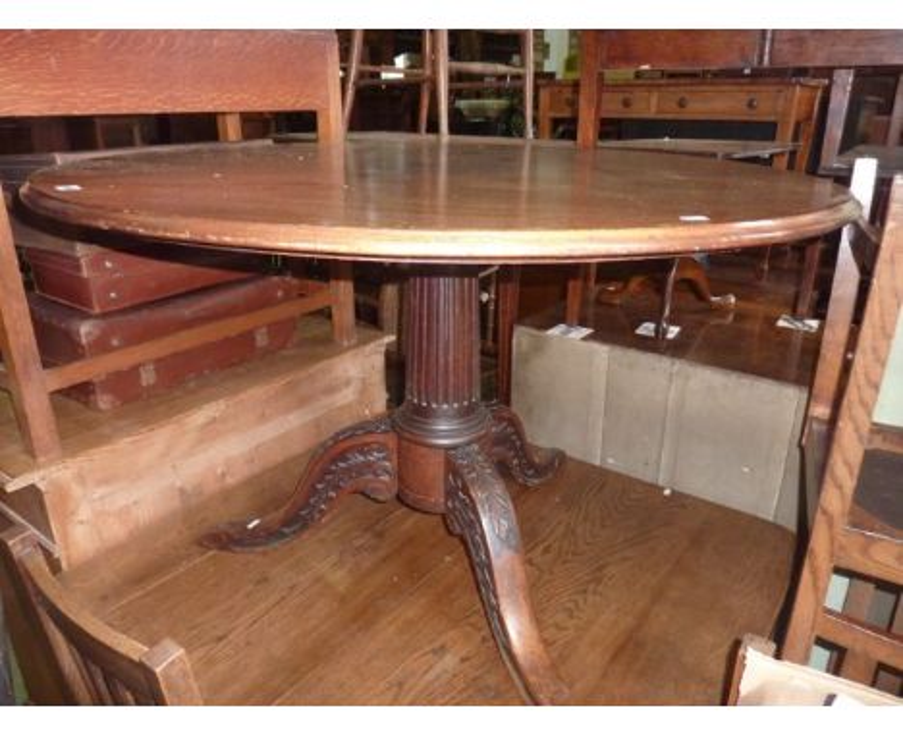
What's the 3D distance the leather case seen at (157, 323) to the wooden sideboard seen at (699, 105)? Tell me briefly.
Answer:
~2.01 metres
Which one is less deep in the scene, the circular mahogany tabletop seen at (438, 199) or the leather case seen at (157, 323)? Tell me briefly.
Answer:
The circular mahogany tabletop is closest.
